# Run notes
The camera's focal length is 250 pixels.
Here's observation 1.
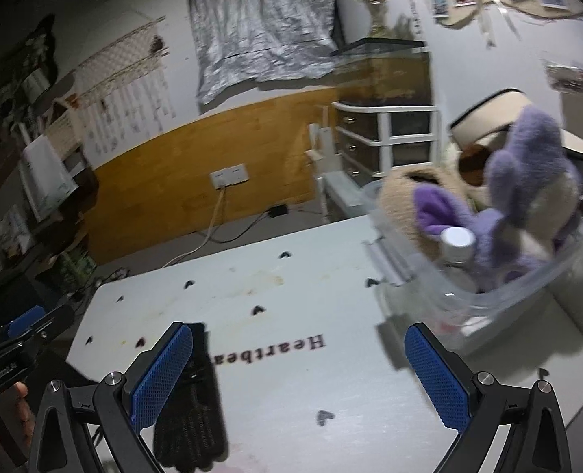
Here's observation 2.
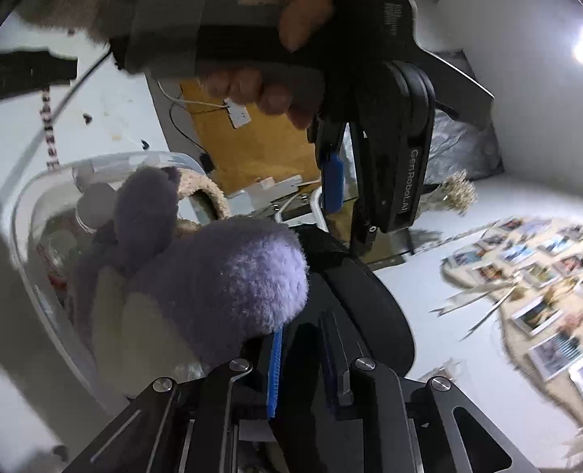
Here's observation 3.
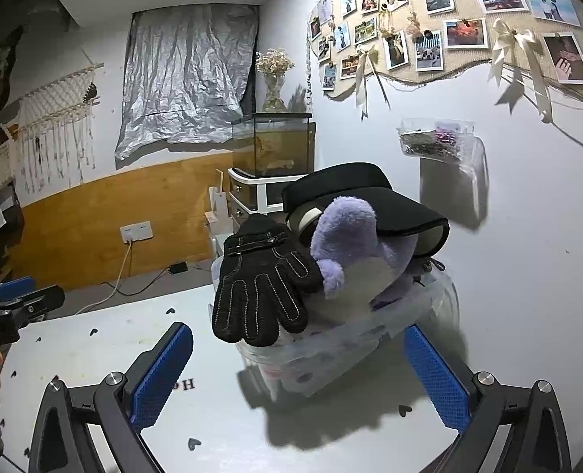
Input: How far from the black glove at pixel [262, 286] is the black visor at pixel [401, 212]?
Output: 18.7 cm
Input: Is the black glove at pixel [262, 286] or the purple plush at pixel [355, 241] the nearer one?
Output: the purple plush
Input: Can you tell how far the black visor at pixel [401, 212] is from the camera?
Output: 27.5 cm
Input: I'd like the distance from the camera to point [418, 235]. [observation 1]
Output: 24.9 cm
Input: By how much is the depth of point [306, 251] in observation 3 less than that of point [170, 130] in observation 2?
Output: 60.1 cm
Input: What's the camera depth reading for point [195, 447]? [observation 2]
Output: 4.0 cm
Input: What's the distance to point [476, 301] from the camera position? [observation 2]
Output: 36.2 cm
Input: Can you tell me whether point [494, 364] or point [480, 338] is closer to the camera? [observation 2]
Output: point [494, 364]
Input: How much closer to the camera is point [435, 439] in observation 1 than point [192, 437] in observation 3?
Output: 9.2 cm
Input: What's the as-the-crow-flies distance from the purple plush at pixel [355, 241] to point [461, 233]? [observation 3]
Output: 26.4 cm
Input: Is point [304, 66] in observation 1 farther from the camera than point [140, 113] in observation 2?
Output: yep
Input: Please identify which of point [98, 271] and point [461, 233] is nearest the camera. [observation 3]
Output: point [461, 233]
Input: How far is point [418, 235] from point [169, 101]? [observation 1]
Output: 115.4 cm
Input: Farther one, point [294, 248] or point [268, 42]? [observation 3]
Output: point [268, 42]
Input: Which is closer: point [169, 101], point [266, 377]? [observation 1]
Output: point [266, 377]
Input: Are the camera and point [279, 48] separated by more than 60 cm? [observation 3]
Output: yep
